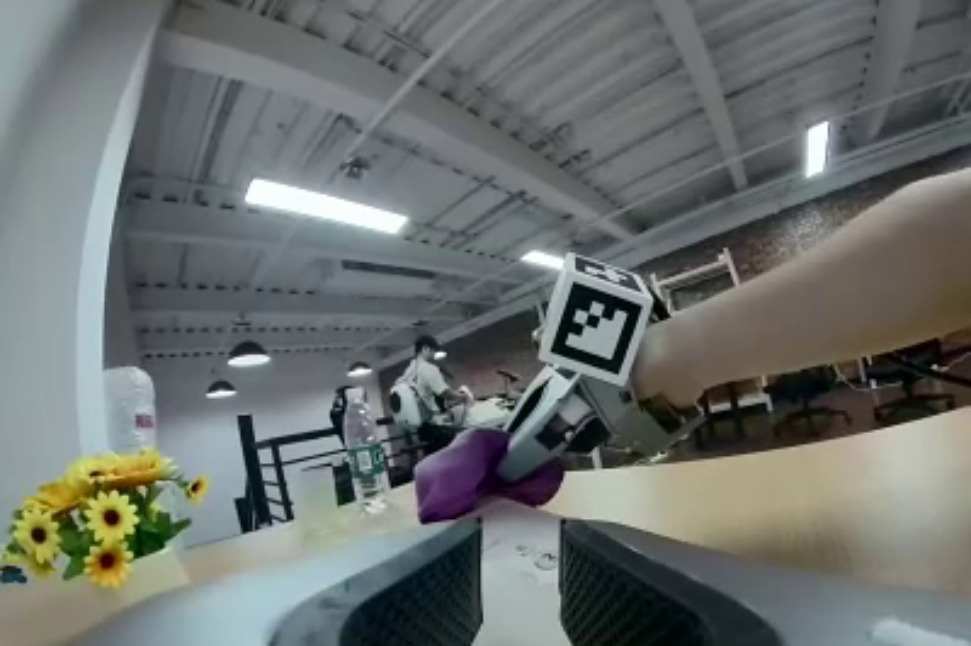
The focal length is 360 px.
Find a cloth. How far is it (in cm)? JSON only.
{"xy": [452, 482], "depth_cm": 28.5}
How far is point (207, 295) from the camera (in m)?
3.81
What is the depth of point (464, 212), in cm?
374.0
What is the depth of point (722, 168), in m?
3.58
